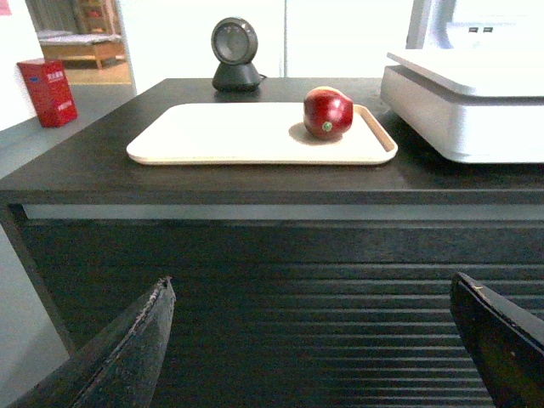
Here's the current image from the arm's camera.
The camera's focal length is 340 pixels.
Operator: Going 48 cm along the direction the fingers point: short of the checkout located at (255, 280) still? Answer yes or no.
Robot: No
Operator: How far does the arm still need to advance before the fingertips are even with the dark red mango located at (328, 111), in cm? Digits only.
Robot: 33.0
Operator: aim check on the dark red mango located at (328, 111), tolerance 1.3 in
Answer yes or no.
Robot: No
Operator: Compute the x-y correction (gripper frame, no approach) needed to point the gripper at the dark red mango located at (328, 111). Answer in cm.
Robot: right 4.9 and down 3.4
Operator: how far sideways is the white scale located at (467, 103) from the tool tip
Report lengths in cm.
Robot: right 16.3
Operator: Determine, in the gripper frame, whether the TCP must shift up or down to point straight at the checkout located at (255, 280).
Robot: down
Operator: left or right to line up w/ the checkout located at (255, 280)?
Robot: left
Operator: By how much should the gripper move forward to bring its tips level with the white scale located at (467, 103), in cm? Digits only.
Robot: 24.2
